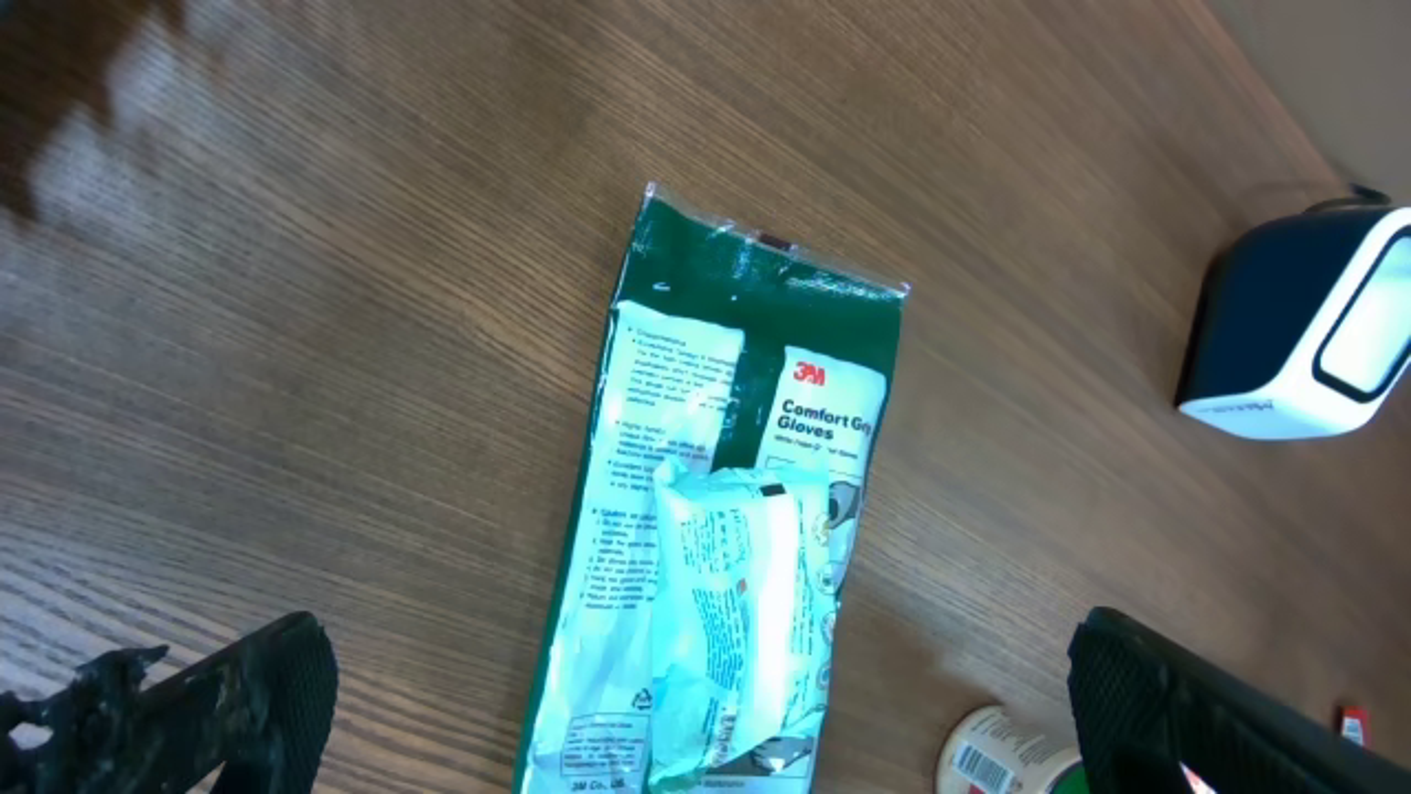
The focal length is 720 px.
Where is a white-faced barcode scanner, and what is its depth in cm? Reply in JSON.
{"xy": [1301, 334], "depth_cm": 35.5}
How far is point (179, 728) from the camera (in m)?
0.07
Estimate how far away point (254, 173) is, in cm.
23.1
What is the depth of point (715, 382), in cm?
28.2
